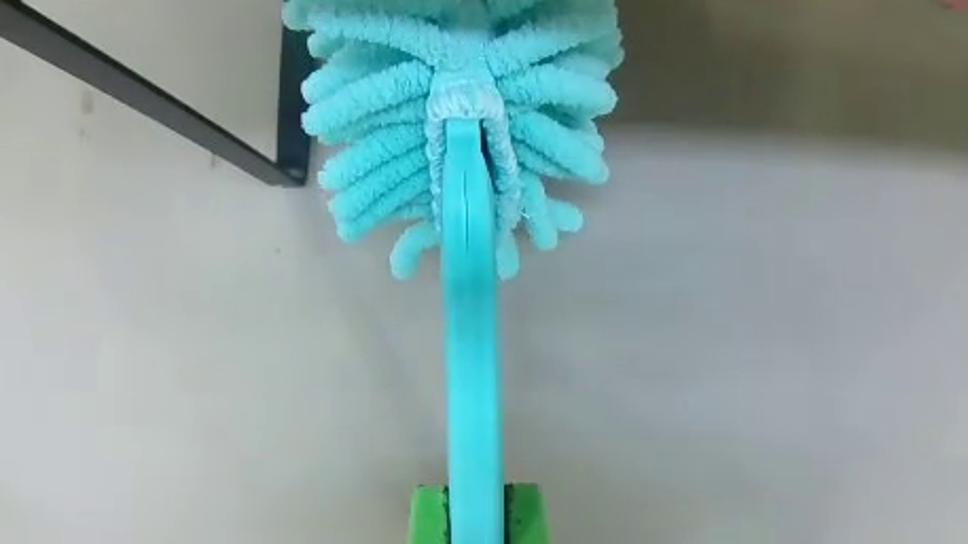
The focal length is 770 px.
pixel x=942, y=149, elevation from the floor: 0.0 cm
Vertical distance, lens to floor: 24.4 cm
